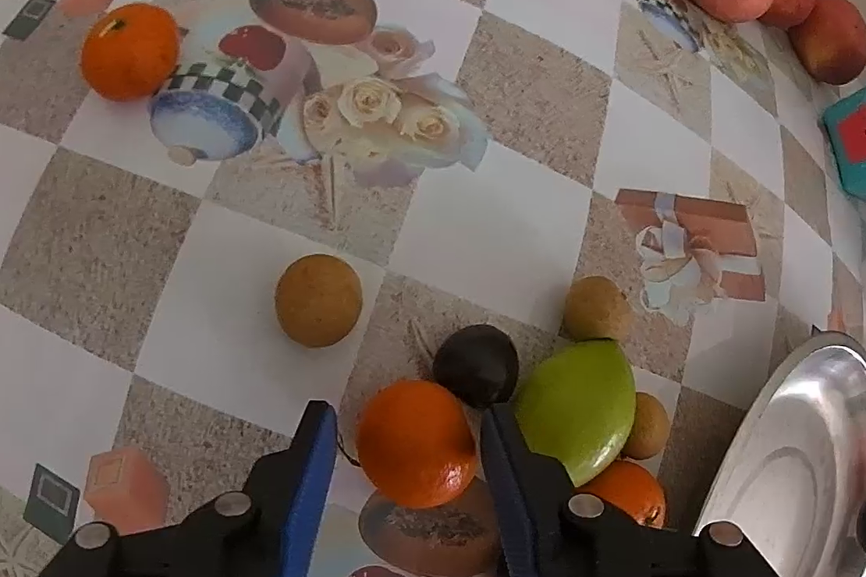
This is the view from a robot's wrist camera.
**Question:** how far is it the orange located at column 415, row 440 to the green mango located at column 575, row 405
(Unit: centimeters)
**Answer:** Approximately 4.9 centimetres

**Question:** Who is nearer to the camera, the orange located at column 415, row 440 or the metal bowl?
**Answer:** The orange

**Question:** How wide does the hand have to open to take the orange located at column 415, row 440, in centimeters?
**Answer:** Approximately 3.1 centimetres

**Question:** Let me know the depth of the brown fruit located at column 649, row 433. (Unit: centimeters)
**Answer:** Approximately 14.6 centimetres

